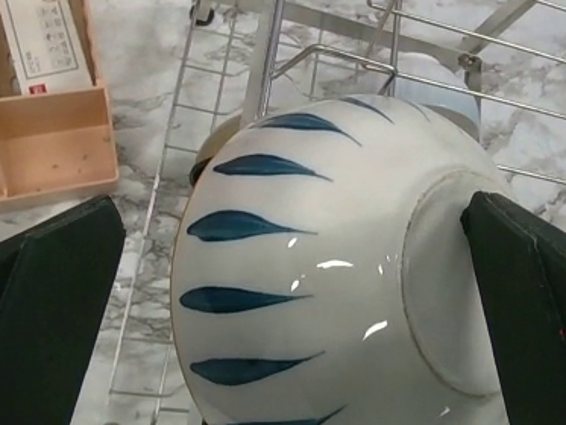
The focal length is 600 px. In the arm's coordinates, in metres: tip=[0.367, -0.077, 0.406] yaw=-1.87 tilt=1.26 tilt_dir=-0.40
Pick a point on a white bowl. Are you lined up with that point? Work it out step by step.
White bowl: pixel (328, 322)
Where the gripper would land if it went straight down: (293, 206)
Offset right in the picture ≈ 0.004 m
Offset up in the picture ≈ -0.029 m
Picture right, in the arm's axes = (cos(yaw), sin(yaw)) = (cos(-1.87), sin(-1.87)) = (-0.295, -0.956)
Picture up, in the arm's axes = (-sin(yaw), cos(yaw)) = (0.956, -0.295)
Move = offset right × picture right + offset up × picture up = 0.004 × (-0.295, -0.956) + (-0.029) × (0.956, -0.295) = (-0.029, 0.005) m
New position = tip + move = (0.367, -0.077) + (-0.029, 0.005) = (0.338, -0.072) m
Distance to move = √((-0.029)² + 0.005²) = 0.029 m
Lined up (within 0.02 m)? 0.029 ≥ 0.02, so no
